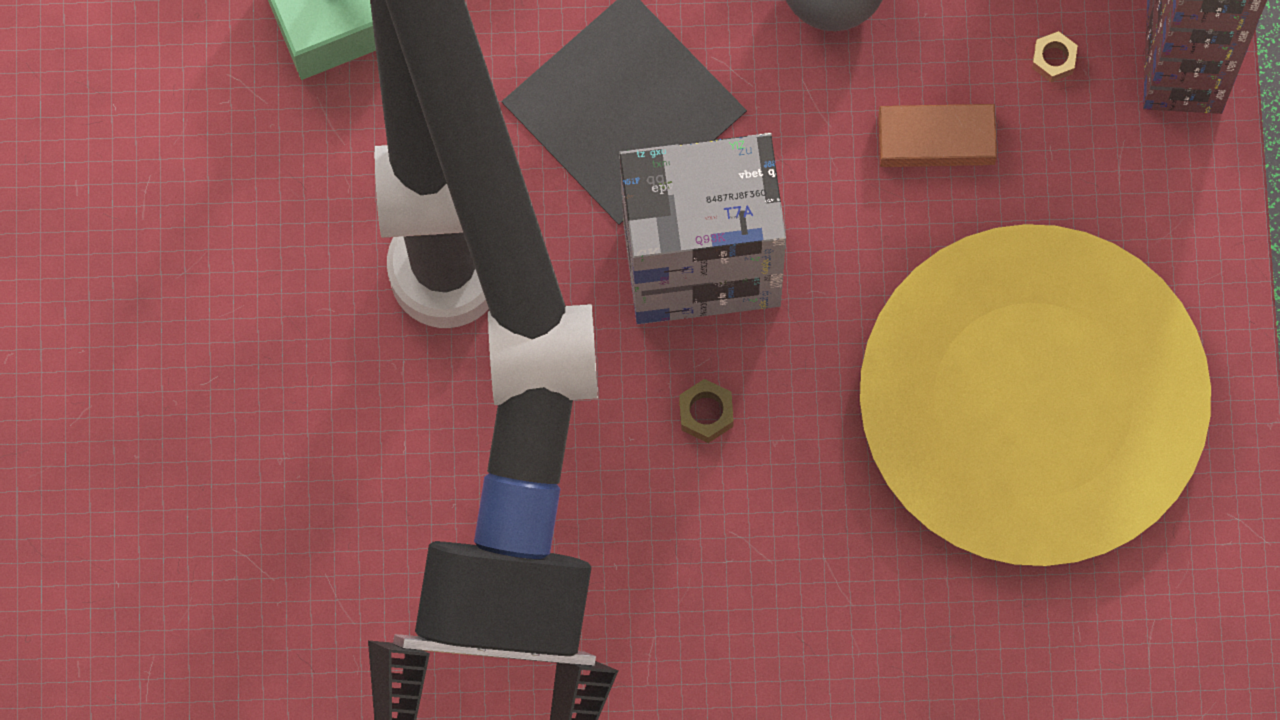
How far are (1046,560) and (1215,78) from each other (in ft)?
1.024

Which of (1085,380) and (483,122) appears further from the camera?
(1085,380)

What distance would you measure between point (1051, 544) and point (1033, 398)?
0.095 m

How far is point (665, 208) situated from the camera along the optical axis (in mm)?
2613

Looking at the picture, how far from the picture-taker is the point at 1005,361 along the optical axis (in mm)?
2750

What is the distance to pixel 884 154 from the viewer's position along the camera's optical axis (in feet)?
9.077

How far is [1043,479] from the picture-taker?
2.732 metres

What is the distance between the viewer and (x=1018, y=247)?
2754 millimetres

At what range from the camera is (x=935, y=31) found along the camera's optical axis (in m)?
2.805

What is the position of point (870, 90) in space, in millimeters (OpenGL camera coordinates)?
(145, 169, -2797)

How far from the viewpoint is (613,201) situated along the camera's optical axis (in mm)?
2779

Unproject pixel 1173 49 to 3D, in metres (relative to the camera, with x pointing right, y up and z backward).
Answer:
(0.320, 0.186, -2.670)

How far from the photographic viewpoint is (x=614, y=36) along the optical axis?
9.200 ft

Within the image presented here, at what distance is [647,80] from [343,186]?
0.663 ft

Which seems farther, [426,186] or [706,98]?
[706,98]

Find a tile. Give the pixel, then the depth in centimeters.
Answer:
(620,99), 279.4 centimeters

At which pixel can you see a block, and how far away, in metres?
(937, 135), 2.769 metres

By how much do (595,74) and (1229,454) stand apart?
1.513 feet
